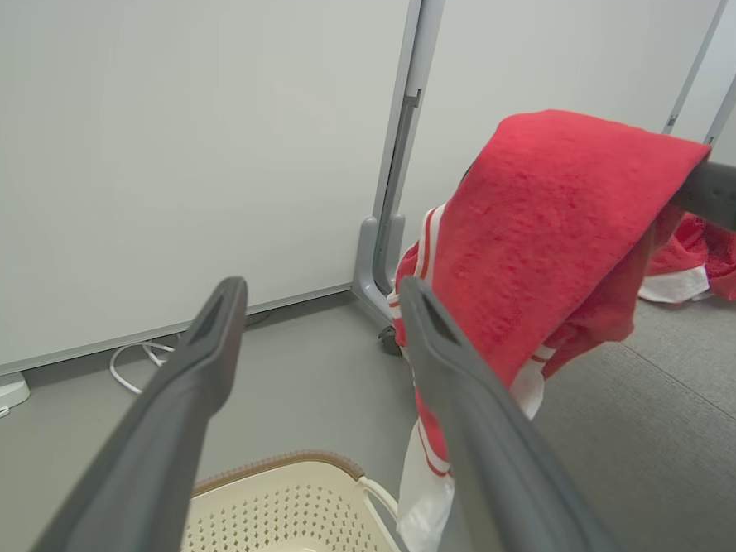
1. The surface at (285, 139): less than 130 cm from camera? Reply YES or NO.
YES.
2. Between the surface at (708, 36) and the surface at (360, 496), what's the distance? Reply in plain English.
Straight-line distance, the surface at (708, 36) to the surface at (360, 496): 164.2 cm.
3. Need depth of the hanging garment @ (551, 223) from the camera. Use a full sentence.
Looking through the camera, the hanging garment @ (551, 223) is about 17.0 cm away.
4. What's nearer the camera in this picture, the surface at (595, 474) or the surface at (310, 212)? Use a full sentence.
Between the surface at (595, 474) and the surface at (310, 212), the one more in the foreground is the surface at (595, 474).
5. Which one is farther, camera-wise: the surface at (134, 321) or the surface at (708, 36)? Use a full sentence.
Out of the surface at (134, 321) and the surface at (708, 36), the one further from the camera is the surface at (708, 36).
6. Could you estimate how far the surface at (36, 240) is from the camera? Use a full sentence.
Relative to the camera, the surface at (36, 240) sits at a depth of 52.9 cm.
7. In the actual world, the surface at (285, 139) is how far from the hanging garment @ (551, 223)? Use a full sentence.
The Euclidean distance from the surface at (285, 139) to the hanging garment @ (551, 223) measures 58.6 cm.
